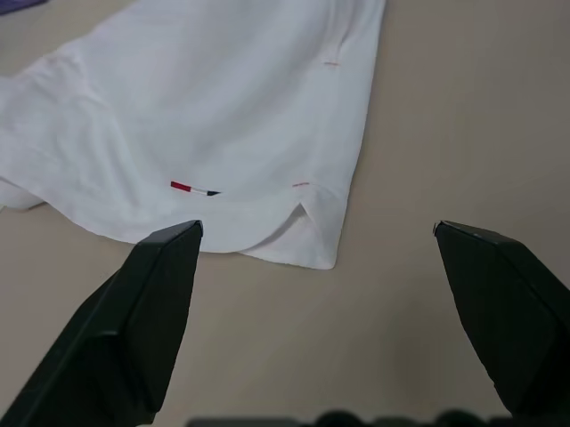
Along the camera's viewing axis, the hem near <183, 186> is 221 mm out.
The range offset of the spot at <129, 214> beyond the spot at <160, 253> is 148 mm.
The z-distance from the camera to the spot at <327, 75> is 243 mm.
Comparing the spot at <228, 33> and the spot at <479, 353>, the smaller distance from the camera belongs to the spot at <479, 353>.
